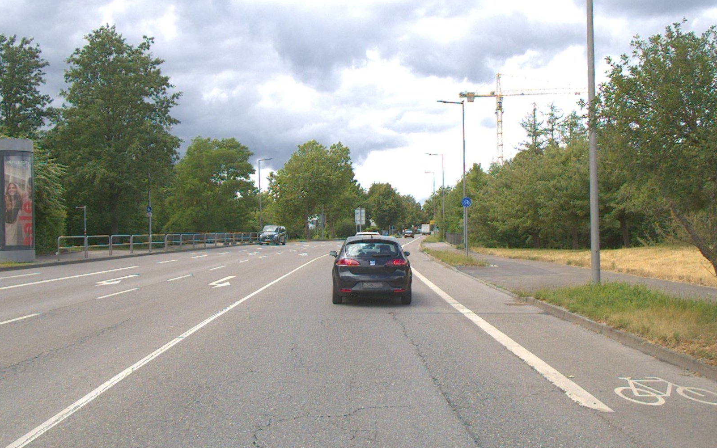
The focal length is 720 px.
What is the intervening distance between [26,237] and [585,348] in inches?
1007

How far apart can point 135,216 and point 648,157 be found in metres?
50.0

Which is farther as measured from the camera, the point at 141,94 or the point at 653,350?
the point at 141,94

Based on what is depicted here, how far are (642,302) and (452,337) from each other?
3519mm

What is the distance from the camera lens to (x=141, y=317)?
1297 centimetres

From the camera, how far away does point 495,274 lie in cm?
2580

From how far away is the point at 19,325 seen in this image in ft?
38.7

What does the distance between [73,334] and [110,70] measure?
47.5 metres

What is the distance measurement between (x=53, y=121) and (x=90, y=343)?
44.1 metres

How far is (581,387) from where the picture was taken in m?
7.21

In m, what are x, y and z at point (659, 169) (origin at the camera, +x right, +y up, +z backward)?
(3.45, 0.60, -8.29)

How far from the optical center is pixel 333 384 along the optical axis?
289 inches

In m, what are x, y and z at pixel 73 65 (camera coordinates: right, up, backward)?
(-19.66, 10.45, -49.92)

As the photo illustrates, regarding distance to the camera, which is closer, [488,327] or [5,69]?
[488,327]

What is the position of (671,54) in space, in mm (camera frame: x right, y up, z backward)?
(3791, 1957, -8753)

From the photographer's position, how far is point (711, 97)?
782cm

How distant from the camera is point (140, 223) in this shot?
195 ft

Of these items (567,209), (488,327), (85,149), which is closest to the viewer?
(488,327)

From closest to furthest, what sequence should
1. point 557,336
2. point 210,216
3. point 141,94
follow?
point 557,336 → point 141,94 → point 210,216

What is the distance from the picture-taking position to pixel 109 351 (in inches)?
368

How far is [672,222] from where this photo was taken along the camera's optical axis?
30.5ft

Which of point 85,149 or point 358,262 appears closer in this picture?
point 358,262

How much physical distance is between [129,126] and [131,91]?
13.5ft
